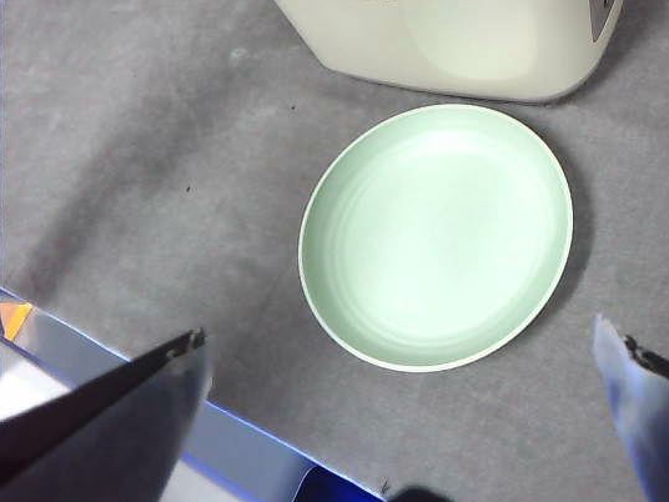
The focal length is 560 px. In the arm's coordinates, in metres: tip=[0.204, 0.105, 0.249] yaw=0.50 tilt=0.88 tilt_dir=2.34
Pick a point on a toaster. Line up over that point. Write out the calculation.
Toaster: pixel (496, 18)
Spot straight below the gripper: (526, 451)
Gap right in the image: about 0.017 m (measured in the arm's xy plane; from this camera angle, the point appears left of the landing spot)
Gap up in the image: about 0.227 m
Image right, in the arm's axes = (cos(yaw), sin(yaw)) = (cos(0.50), sin(0.50)) = (0.878, 0.479)
Image up, in the arm's axes = (-sin(yaw), cos(yaw)) = (-0.479, 0.878)
Move = gap right * image right + gap up * image up = 0.017 * (0.878, 0.479) + 0.227 * (-0.479, 0.878) = (-0.094, 0.207) m
Goal = tip + move = (0.204, 0.105) + (-0.094, 0.207) = (0.110, 0.312) m
Length of the move = sqrt((-0.094)^2 + 0.207^2) = 0.227 m
Lined up to begin with (within 0.02 m)? 0.227 >= 0.02, so no
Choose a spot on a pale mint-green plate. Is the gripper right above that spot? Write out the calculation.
Pale mint-green plate: pixel (438, 224)
Spot straight below the gripper: (526, 451)
Gap right in the image: about -0.047 m
Gap up in the image: about 0.153 m
Image right, in the arm's axes = (cos(yaw), sin(yaw)) = (cos(0.50), sin(0.50)) = (0.878, 0.479)
Image up, in the arm's axes = (-sin(yaw), cos(yaw)) = (-0.479, 0.878)
Move = gap right * image right + gap up * image up = -0.047 * (0.878, 0.479) + 0.153 * (-0.479, 0.878) = (-0.115, 0.112) m
Goal = tip + move = (0.204, 0.105) + (-0.115, 0.112) = (0.089, 0.217) m
Length of the move = sqrt((-0.115)^2 + 0.112^2) = 0.161 m
Lined up (within 0.02 m)? 0.161 >= 0.02, so no
